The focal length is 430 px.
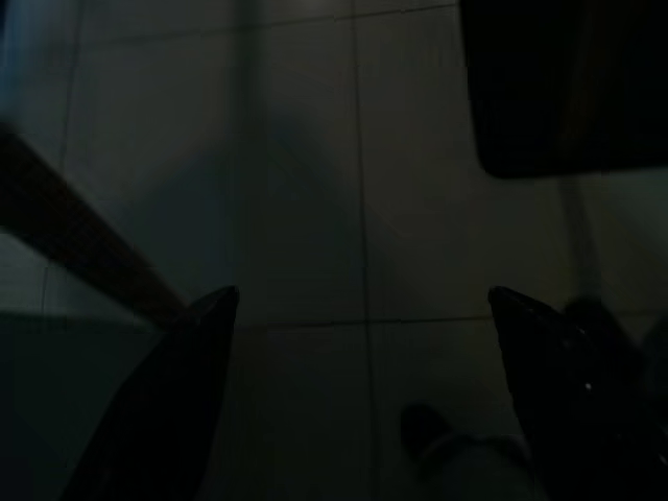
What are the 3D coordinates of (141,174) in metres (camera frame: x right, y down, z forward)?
(-0.380, -0.146, 0.822)

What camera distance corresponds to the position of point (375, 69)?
0.803m

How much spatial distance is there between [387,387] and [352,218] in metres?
0.285

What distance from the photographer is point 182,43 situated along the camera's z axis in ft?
2.850

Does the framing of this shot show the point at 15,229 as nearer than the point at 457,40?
Yes

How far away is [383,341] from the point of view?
2.250 ft

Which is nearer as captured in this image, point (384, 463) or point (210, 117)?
point (384, 463)

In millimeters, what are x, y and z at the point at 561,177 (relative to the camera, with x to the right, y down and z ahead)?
(377, -122, 717)

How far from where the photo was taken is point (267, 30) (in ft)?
2.811

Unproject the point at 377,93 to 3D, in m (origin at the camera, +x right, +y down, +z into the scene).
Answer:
(0.073, -0.292, 0.791)

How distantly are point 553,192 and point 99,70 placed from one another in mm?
908

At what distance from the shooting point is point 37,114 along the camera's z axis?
2.834 feet

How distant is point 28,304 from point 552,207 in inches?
36.67

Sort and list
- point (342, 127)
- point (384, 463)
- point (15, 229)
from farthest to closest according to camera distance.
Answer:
point (342, 127)
point (384, 463)
point (15, 229)

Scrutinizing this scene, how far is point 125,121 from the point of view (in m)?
0.843

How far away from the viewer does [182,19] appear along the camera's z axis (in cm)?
88.0

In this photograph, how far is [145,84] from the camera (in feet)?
2.811

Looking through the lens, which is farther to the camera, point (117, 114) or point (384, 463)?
point (117, 114)

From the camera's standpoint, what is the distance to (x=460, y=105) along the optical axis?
2.512 feet

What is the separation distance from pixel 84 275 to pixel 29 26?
88.2 cm

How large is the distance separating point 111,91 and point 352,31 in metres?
0.500

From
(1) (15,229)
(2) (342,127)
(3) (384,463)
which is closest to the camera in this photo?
(1) (15,229)

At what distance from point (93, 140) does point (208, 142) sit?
23.5cm
